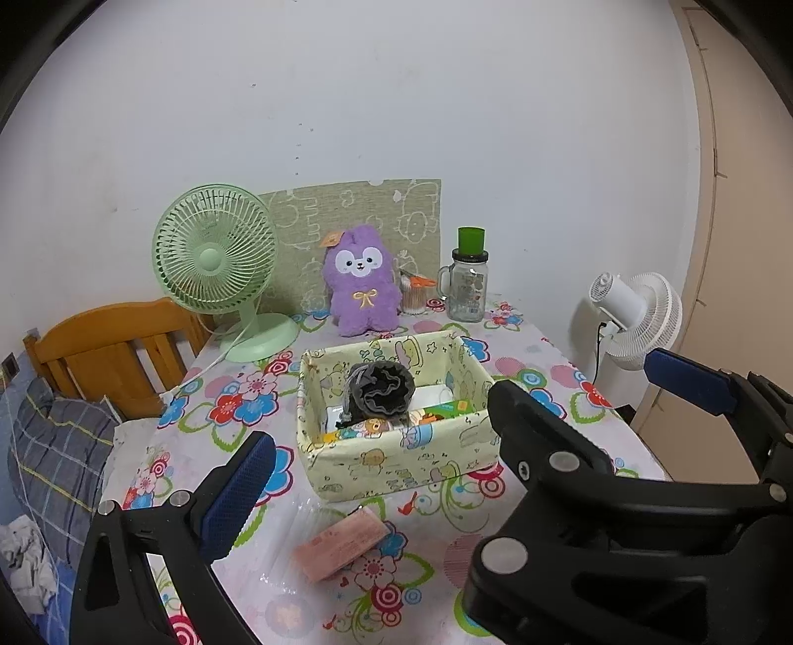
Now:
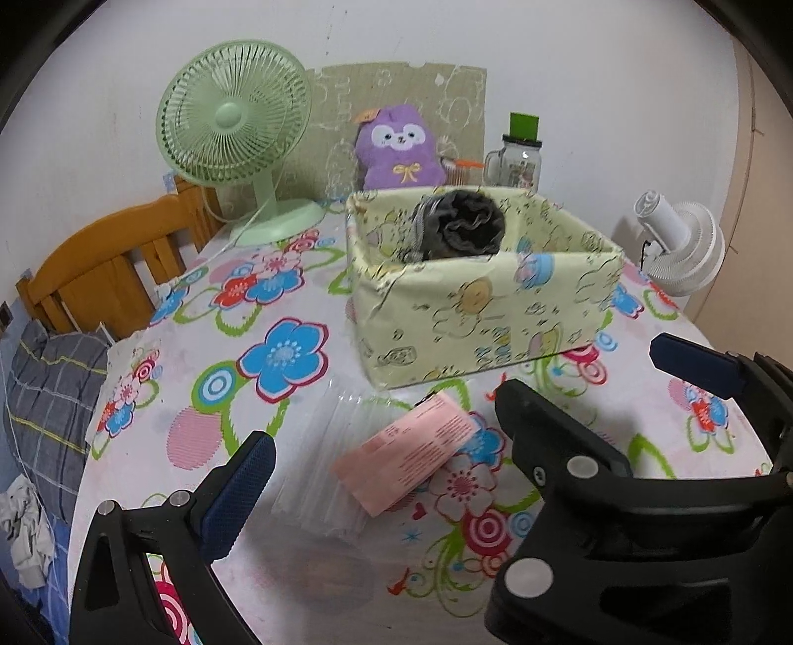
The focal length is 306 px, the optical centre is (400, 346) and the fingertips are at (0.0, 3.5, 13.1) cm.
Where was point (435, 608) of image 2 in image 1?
[351, 639]
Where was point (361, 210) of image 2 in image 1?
[313, 366]
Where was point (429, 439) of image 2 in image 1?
[351, 540]
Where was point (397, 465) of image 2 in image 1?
[329, 554]
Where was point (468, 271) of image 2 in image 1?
[365, 445]
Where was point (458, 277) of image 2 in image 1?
[358, 449]
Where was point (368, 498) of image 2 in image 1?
[311, 572]
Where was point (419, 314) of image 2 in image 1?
[338, 468]
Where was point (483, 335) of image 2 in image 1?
[388, 474]
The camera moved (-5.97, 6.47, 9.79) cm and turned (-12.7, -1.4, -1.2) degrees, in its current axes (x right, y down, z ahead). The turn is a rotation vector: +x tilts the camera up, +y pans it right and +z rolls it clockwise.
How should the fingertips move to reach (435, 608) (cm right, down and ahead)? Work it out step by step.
Match in image 1: (351, 639)
Lens distortion: too large to triangulate
Depth by eye ≈ 11.5 cm
Right of the camera ≈ 1.9 cm
Down from the camera ≈ 13.6 cm
Offset = (right, down, depth) - fingertips = (1.9, 13.6, 11.5) - (0.0, 3.5, 13.1) = (1.9, 10.1, -1.6) cm
Is that point where the fingertips would close? no
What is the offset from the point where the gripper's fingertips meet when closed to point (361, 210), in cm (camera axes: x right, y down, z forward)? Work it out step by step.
Match in image 1: (313, 366)
Lens distortion: too large to triangulate
Depth by eye ≈ 25.2 cm
Right of the camera ≈ -3.4 cm
Down from the camera ≈ -12.1 cm
Offset = (right, down, depth) - fingertips = (-3.4, -12.1, 25.2) - (0.0, 3.5, 13.1) = (-3.4, -15.6, 12.1) cm
Is that point where the fingertips would close? no
